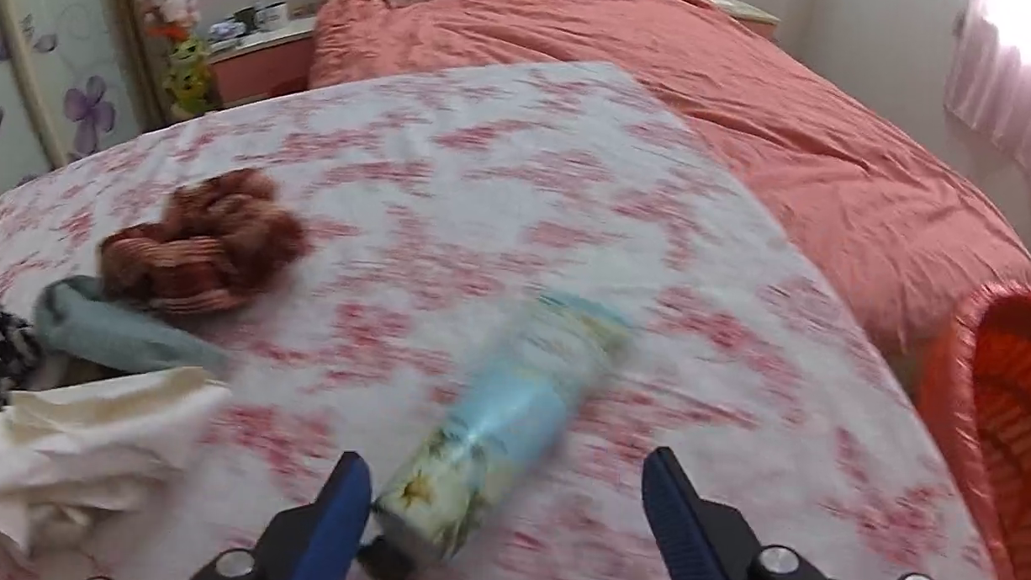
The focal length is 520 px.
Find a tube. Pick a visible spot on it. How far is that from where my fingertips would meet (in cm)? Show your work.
Where the fingertips would meet: at (514, 479), depth ≈ 12.9 cm
Tube: at (504, 427), depth ≈ 13.4 cm
Ahead = object depth − fingertip depth = 13.4 − 12.9 = 0.5 cm
Right of the fingertips ≈ -0.2 cm
Down from the fingertips ≈ -1.3 cm
Straight-line distance = √(ahead² + right² + down²) = √(0.5² + (-0.2)² + (-1.3)²) = 1.4 cm
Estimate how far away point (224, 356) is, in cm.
16.6
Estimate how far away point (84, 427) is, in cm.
10.3
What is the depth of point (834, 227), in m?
0.643
